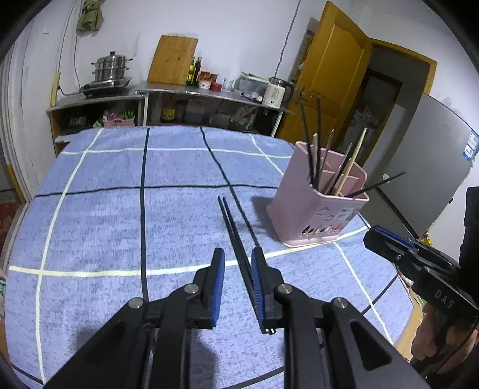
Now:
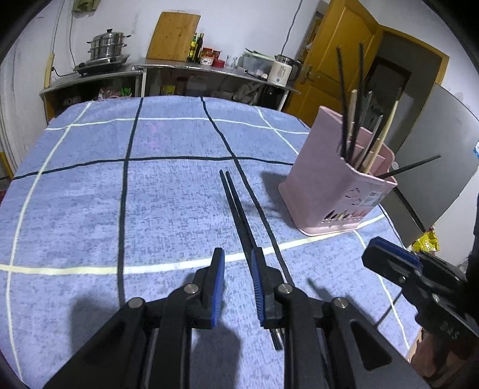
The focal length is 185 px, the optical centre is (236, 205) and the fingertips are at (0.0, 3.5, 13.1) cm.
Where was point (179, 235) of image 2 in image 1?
[188, 247]
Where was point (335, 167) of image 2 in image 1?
[307, 191]
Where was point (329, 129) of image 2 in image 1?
[301, 162]
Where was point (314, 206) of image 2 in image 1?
[294, 222]
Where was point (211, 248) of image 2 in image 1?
[211, 256]
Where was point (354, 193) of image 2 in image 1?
[324, 211]
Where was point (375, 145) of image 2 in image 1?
[346, 168]
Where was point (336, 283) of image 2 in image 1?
[313, 284]
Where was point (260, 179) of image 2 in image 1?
[251, 202]
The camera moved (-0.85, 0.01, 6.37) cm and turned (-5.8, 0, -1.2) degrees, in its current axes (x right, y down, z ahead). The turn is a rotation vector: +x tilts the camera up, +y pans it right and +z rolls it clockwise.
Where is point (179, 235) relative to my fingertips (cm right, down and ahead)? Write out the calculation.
Match in image 1: (188, 247)
Lens distortion: small
Corrected for the turn = (188, 247) rotated by (5.8, 0, 1.2) degrees = (188, 227)
Shift in x = 188 − 179 = 9 px, too small to triangulate
Depth ≈ 17.9 cm
Right of the camera ≈ -5.8 cm
Down from the camera ≈ 3.0 cm
Offset = (right, down, depth) − fingertips = (-5.8, 3.0, 17.9) − (0.0, 3.5, 13.1) = (-5.8, -0.5, 4.8) cm
If I closed now, would that point be between the fingertips? no
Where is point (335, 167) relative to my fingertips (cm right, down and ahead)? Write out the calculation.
Match in image 1: (307, 191)
Lens distortion: too large to triangulate
Depth ≈ 17.2 cm
Right of the camera ≈ 10.4 cm
Down from the camera ≈ -4.0 cm
Offset = (right, down, depth) − fingertips = (10.4, -4.0, 17.2) − (0.0, 3.5, 13.1) = (10.4, -7.5, 4.1) cm
If I closed now, would that point be between the fingertips? no
